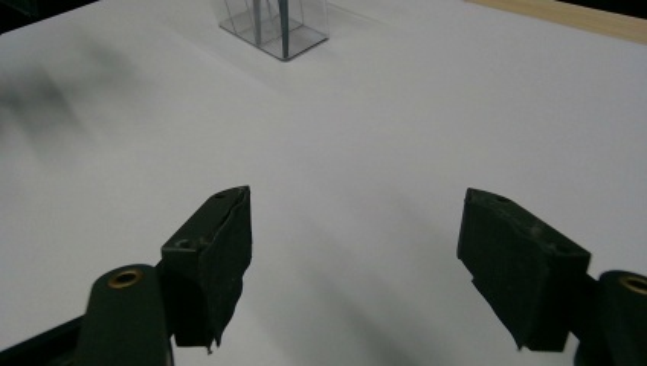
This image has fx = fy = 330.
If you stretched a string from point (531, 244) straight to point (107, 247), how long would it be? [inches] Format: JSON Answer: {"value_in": 8.6}
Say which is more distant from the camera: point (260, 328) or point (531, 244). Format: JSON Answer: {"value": "point (260, 328)"}
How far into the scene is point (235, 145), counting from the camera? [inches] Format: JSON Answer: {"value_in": 9.6}
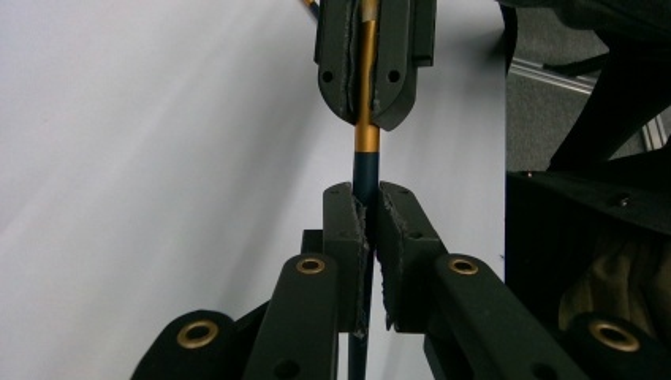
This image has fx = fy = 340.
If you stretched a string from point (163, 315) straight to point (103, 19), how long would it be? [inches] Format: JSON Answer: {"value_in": 9.4}
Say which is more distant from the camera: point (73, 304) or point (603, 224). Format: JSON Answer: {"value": "point (603, 224)"}
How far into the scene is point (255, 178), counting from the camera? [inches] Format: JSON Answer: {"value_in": 8.5}
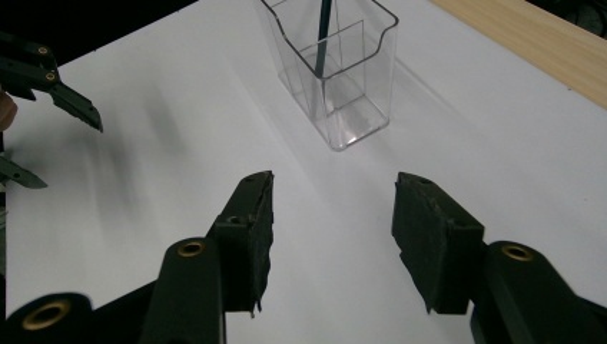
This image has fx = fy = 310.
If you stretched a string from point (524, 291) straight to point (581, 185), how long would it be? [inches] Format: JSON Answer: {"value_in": 9.2}
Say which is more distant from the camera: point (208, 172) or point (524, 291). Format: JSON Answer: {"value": "point (208, 172)"}
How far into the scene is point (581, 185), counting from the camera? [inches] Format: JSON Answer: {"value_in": 8.8}
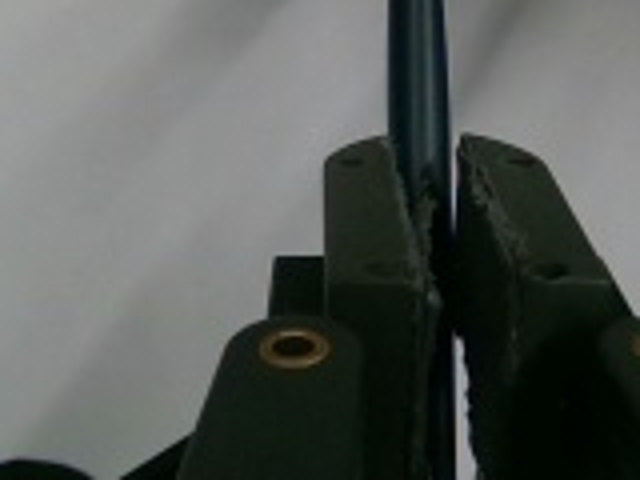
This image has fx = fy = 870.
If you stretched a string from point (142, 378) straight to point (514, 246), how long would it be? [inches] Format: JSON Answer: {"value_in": 5.0}
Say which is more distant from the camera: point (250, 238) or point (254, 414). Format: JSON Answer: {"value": "point (250, 238)"}
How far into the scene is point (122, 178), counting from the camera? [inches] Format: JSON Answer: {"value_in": 8.4}
